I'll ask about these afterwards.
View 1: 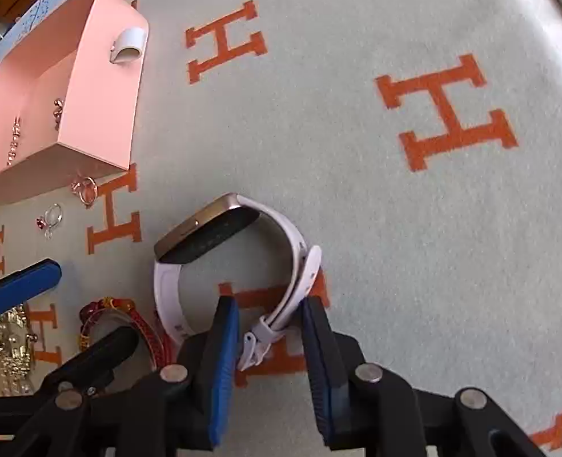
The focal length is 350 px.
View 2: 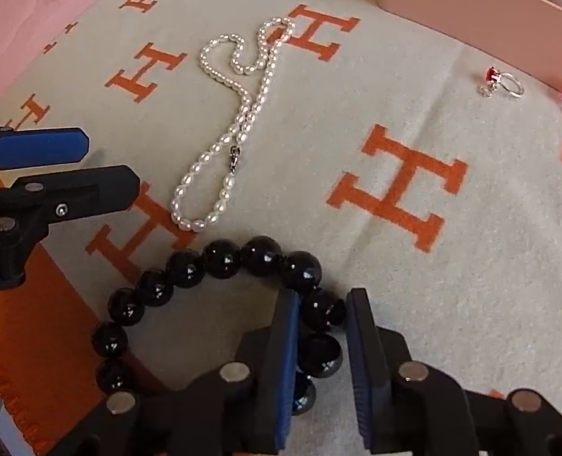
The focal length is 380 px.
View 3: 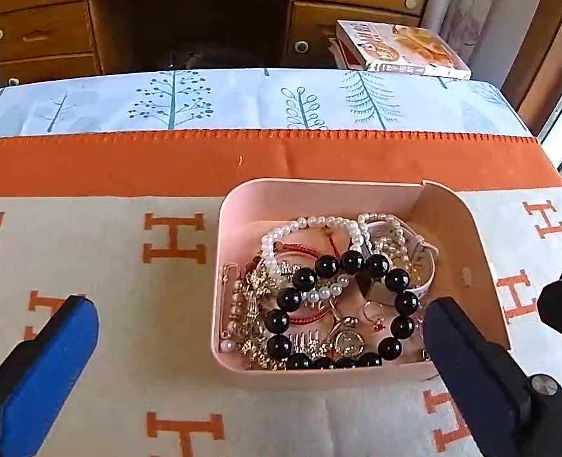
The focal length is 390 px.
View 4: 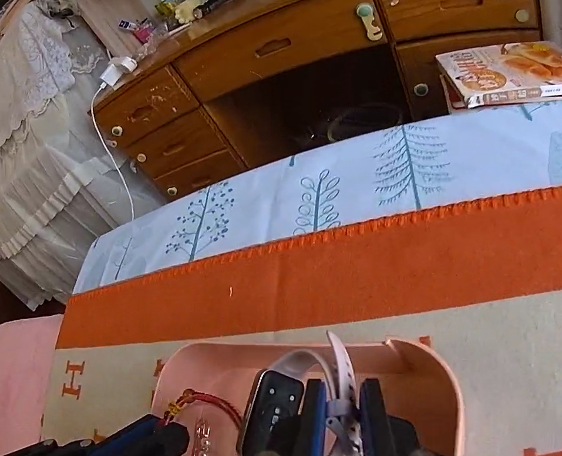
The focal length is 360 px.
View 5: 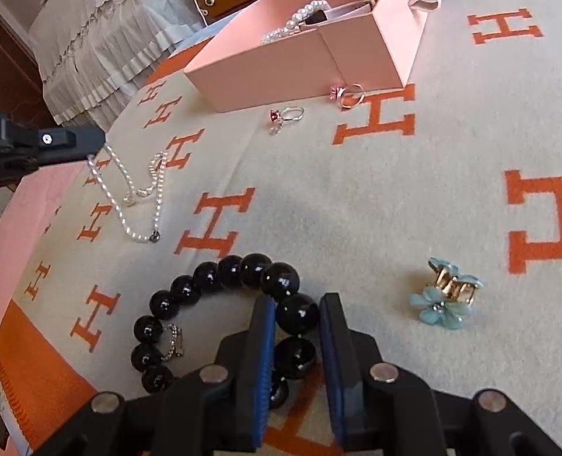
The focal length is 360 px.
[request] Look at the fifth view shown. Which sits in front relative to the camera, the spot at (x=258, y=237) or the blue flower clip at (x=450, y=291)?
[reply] The blue flower clip at (x=450, y=291).
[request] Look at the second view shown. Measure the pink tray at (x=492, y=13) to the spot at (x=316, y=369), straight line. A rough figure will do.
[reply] ~18 centimetres.
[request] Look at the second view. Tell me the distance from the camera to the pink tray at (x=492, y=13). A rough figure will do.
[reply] ~14 centimetres.
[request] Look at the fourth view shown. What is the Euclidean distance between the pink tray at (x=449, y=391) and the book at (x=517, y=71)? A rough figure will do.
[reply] ~54 centimetres.
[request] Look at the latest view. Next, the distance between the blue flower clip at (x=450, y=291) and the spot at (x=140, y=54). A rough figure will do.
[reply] ~151 centimetres.
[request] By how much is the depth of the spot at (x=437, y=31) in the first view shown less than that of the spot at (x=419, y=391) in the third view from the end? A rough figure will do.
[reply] 10 centimetres.
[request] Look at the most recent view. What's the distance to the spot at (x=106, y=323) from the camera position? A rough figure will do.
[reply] ~20 centimetres.
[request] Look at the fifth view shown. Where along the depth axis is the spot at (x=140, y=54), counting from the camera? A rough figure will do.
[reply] ~126 centimetres.
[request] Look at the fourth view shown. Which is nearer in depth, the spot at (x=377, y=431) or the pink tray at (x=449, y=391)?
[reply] The spot at (x=377, y=431).
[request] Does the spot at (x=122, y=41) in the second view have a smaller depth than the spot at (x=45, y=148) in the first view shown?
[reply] Nope.
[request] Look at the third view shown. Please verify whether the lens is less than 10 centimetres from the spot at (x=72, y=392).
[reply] Nope.
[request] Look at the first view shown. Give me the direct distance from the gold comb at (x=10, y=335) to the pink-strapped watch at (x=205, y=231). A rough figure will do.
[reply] ~22 centimetres.
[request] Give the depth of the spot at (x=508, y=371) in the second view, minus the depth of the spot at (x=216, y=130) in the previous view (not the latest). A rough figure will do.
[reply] -86 centimetres.
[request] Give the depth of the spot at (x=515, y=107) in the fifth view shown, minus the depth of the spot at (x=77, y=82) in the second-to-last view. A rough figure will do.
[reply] -87 centimetres.
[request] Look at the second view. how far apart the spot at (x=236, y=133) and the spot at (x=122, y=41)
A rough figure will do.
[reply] ~15 centimetres.
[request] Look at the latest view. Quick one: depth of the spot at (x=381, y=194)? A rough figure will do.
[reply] ~15 centimetres.
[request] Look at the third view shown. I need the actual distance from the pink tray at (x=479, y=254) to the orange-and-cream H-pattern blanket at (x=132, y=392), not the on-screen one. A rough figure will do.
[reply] ~24 centimetres.
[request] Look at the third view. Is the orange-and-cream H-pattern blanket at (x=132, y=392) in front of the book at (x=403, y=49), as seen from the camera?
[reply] Yep.
